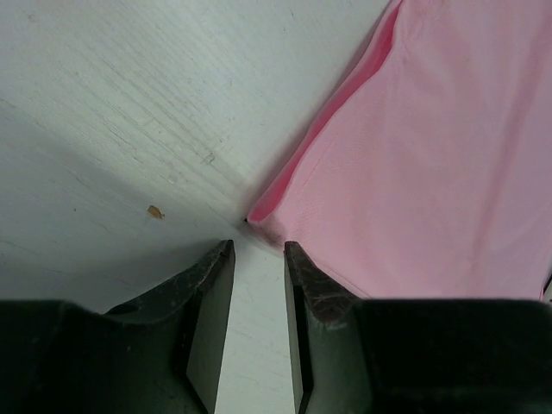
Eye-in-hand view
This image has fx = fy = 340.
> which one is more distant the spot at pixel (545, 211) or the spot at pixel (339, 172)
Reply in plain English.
The spot at pixel (545, 211) is more distant.
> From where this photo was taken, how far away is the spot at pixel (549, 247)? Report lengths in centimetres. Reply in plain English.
Depth: 52.0 centimetres.
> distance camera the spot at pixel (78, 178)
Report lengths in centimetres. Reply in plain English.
Roughly 10.9 centimetres.
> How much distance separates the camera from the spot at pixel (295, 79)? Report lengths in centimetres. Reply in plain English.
It's 14.7 centimetres away.
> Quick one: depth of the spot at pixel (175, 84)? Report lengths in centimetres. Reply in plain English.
About 11.8 centimetres.
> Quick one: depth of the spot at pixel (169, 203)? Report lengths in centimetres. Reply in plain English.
I'd estimate 13.0 centimetres.
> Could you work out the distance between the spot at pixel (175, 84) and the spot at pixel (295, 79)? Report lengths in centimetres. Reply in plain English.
Straight line: 5.4 centimetres.
